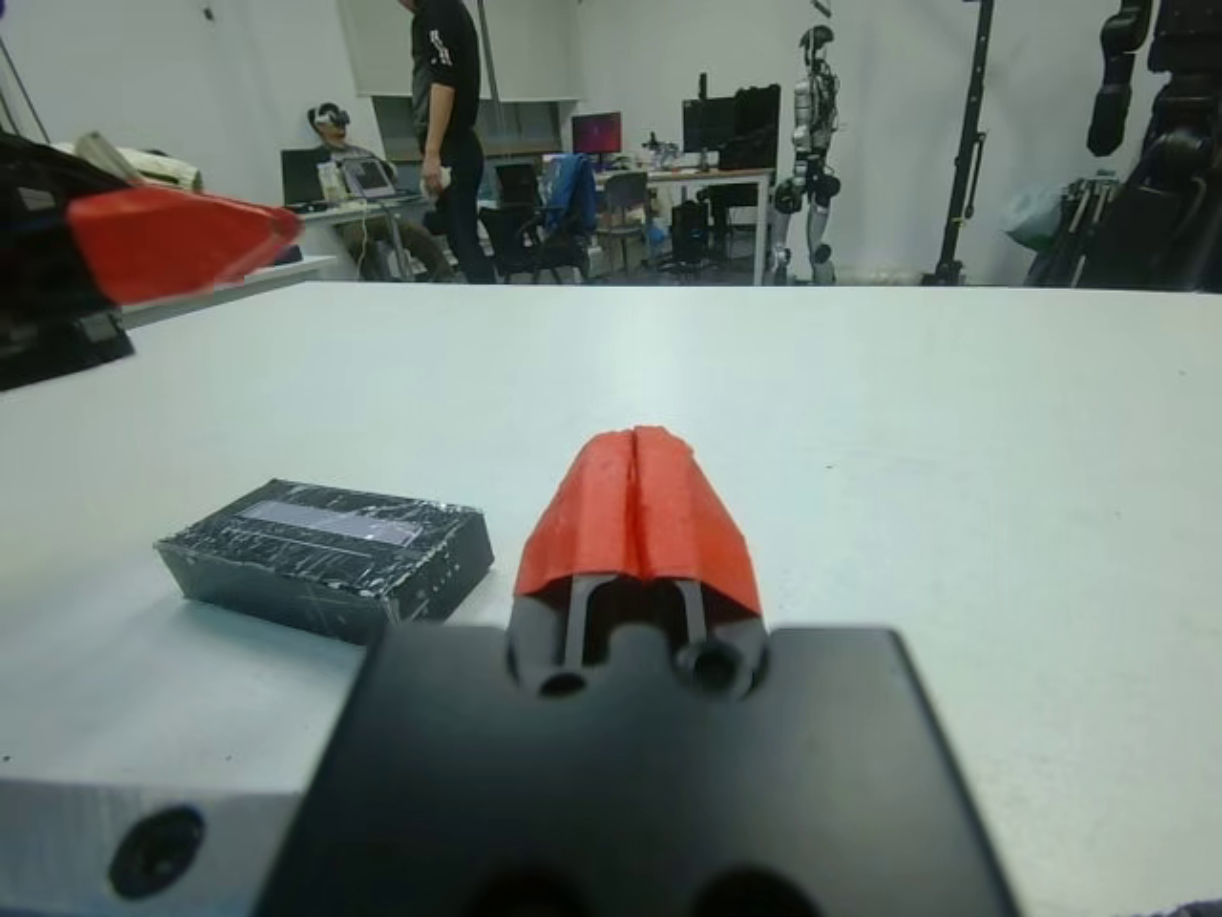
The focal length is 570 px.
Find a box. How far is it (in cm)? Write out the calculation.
Position in the image: (329, 562)
Endpoints: (165, 540), (475, 583)
Apparent size = √((475 − 165)² + (583 − 540)²) = 313 px
Physical size ≈ 12.1 cm
Distance = focal length × physical size ÷ apparent size = 570 × 12.1 ÷ 313 = 22.0 cm
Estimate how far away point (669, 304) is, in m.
0.593
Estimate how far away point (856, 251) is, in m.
2.414
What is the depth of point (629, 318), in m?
0.562
